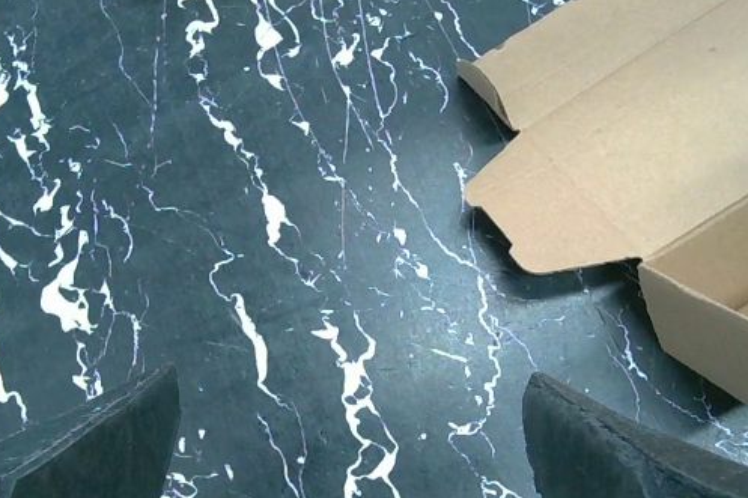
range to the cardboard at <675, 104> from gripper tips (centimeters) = 23.3
